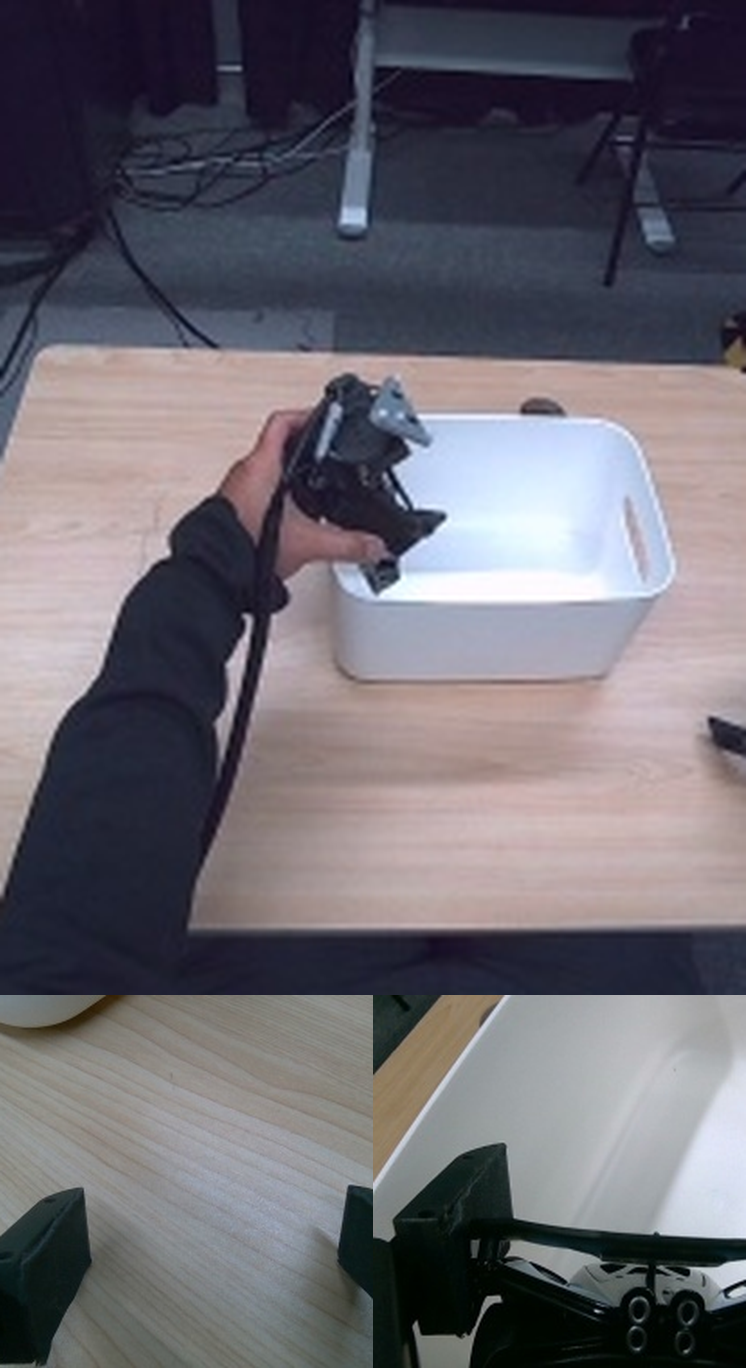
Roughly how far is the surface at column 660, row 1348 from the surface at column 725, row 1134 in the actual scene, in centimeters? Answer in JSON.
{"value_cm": 22.2}

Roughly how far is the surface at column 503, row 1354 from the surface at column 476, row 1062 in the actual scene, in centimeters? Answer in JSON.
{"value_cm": 11.1}

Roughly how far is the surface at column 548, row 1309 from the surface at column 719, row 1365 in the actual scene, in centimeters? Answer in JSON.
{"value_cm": 3.4}

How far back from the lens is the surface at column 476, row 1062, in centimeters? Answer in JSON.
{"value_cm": 15.1}

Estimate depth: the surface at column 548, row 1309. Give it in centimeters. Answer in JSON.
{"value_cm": 7.9}

